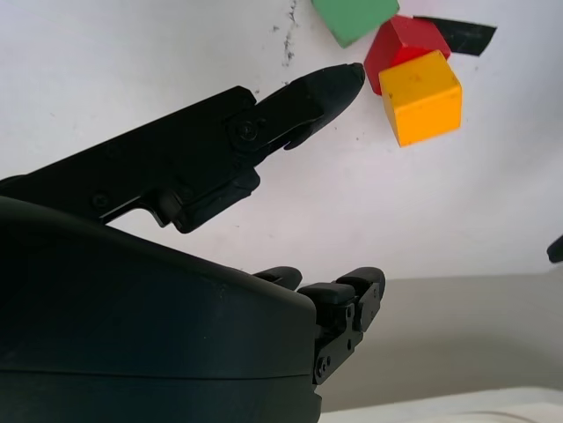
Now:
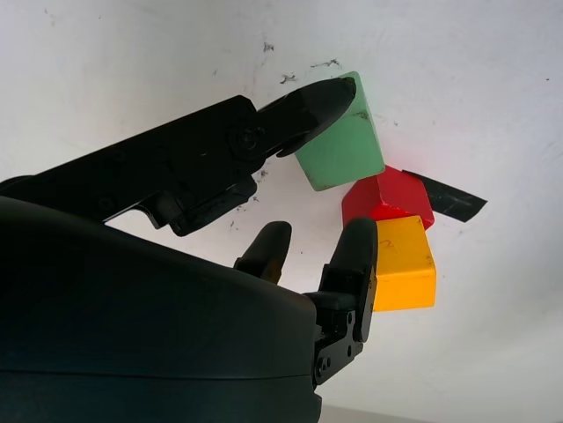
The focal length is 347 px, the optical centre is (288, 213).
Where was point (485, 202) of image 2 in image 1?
[494, 29]
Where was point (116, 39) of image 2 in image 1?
out of view
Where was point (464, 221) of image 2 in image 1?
[478, 55]
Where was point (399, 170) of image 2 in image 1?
[411, 17]
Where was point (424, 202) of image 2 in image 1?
[440, 39]
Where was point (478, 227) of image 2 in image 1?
[492, 59]
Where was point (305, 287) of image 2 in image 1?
[344, 164]
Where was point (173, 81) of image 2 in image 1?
out of view
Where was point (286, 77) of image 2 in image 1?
out of view
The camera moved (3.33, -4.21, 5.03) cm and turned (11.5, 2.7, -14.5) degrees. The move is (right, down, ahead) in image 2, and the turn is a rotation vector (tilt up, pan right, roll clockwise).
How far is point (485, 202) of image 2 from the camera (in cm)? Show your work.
In image 1: (494, 29)
Lens distortion: small
Without the rotation = (494, 29) rotated by (-11.5, -2.7, 14.5) degrees = (488, 162)
Disparity in y = 162 - 202 = -40 px
Pixels from centre = 162 - 213 = -51 px
Depth = (focal length * move down - pixels from centre * move ahead) / disparity = (347 * (-4.21) - (-51) * 5.03) / (-40) = (-1460.87 - (-256.53)) / (-40) = -1204.34 / (-40) = 30.1 cm
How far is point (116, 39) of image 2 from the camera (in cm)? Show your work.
In image 1: out of view, so can't triangulate
Depth by eye: about 21.0 cm
